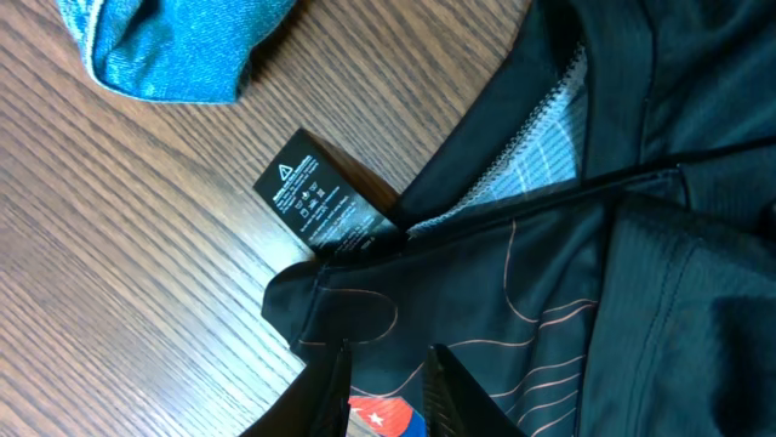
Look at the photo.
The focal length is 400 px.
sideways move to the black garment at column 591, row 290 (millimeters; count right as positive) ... +67
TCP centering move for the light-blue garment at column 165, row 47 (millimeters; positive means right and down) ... [-66, -67]
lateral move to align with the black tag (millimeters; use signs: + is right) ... -20
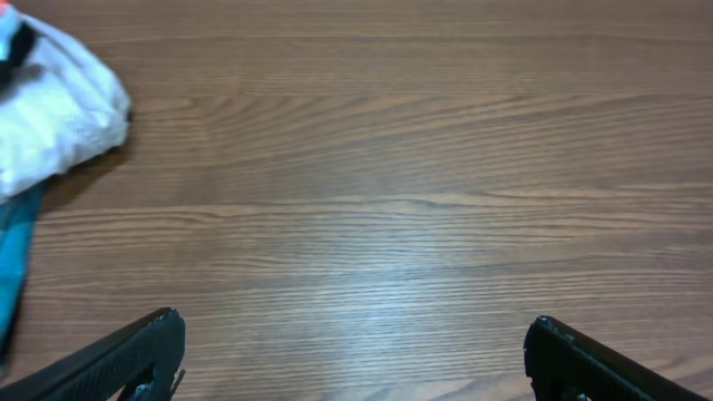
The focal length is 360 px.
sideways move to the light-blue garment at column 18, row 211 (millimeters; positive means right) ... -279
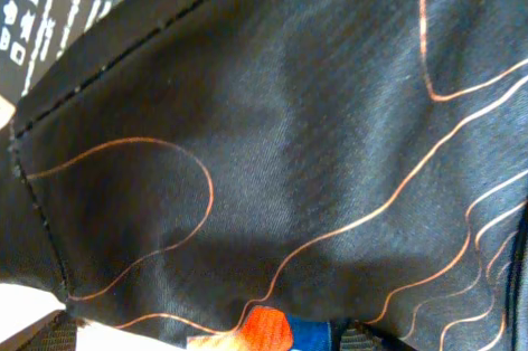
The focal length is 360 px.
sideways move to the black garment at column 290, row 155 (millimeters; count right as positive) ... +17
